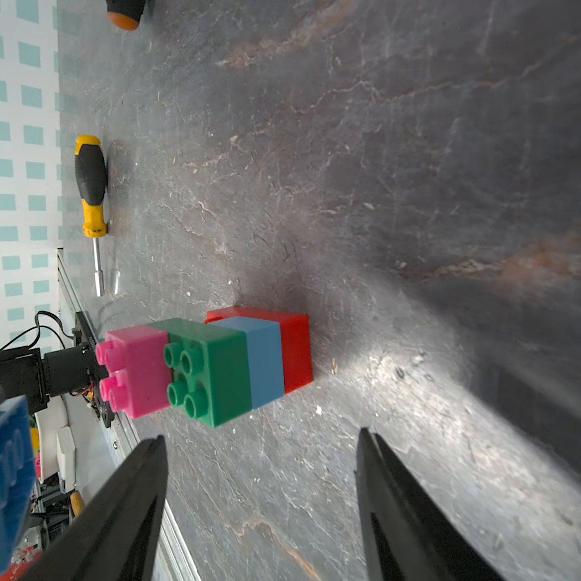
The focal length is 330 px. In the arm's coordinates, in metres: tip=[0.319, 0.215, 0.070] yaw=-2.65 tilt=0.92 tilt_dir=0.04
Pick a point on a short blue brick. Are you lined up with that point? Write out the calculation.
Short blue brick: pixel (263, 331)
Spot straight below the gripper: (370, 401)
Error right in the picture ≈ -0.034 m
Error up in the picture ≈ 0.026 m
Picture right, in the arm's axes = (cos(yaw), sin(yaw)) = (cos(-2.65), sin(-2.65)) = (-0.882, -0.472)
Picture up, in the arm's axes = (-sin(yaw), cos(yaw)) = (0.472, -0.882)
Move = error right * picture right + error up * picture up = -0.034 * (-0.882, -0.472) + 0.026 * (0.472, -0.882) = (0.042, -0.007) m
Target = tip + move = (0.319, 0.215) + (0.042, -0.007) = (0.361, 0.208) m
Length of the move = sqrt(0.042^2 + (-0.007)^2) = 0.043 m
Lined up (within 0.02 m)? 0.043 >= 0.02, so no
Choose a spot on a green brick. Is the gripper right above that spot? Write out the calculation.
Green brick: pixel (205, 349)
Spot straight below the gripper: (370, 401)
Error right in the picture ≈ -0.035 m
Error up in the picture ≈ 0.023 m
Picture right, in the arm's axes = (cos(yaw), sin(yaw)) = (cos(-2.65), sin(-2.65)) = (-0.882, -0.472)
Picture up, in the arm's axes = (-sin(yaw), cos(yaw)) = (0.472, -0.882)
Move = error right * picture right + error up * picture up = -0.035 * (-0.882, -0.472) + 0.023 * (0.472, -0.882) = (0.042, -0.004) m
Target = tip + move = (0.319, 0.215) + (0.042, -0.004) = (0.361, 0.211) m
Length of the move = sqrt(0.042^2 + (-0.004)^2) = 0.042 m
Lined up (within 0.02 m)? 0.042 >= 0.02, so no
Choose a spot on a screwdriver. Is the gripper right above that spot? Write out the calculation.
Screwdriver: pixel (88, 154)
Spot straight below the gripper: (370, 401)
Error right in the picture ≈ -0.334 m
Error up in the picture ≈ 0.150 m
Picture right, in the arm's axes = (cos(yaw), sin(yaw)) = (cos(-2.65), sin(-2.65)) = (-0.882, -0.472)
Picture up, in the arm's axes = (-sin(yaw), cos(yaw)) = (0.472, -0.882)
Move = error right * picture right + error up * picture up = -0.334 * (-0.882, -0.472) + 0.150 * (0.472, -0.882) = (0.365, 0.025) m
Target = tip + move = (0.319, 0.215) + (0.365, 0.025) = (0.684, 0.240) m
Length of the move = sqrt(0.365^2 + 0.025^2) = 0.366 m
Lined up (within 0.02 m)? 0.366 >= 0.02, so no
